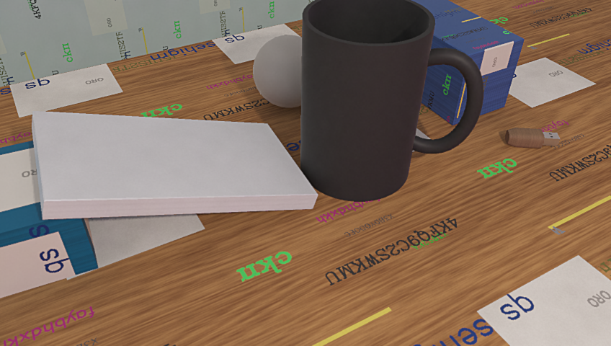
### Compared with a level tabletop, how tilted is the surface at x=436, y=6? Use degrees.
Around 0°.

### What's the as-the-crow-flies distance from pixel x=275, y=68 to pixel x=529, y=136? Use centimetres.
Around 19.3 cm.

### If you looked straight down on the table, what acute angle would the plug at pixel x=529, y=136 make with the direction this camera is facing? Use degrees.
Around 86°.

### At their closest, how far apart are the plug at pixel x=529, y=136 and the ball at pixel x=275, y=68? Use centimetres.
Around 14.4 cm.

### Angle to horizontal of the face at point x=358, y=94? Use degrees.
Around 90°.

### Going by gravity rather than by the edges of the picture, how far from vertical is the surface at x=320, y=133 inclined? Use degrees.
Around 0°.

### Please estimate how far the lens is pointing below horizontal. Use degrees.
Around 39°.

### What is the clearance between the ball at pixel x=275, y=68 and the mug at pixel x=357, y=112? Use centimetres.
Around 2.9 cm.

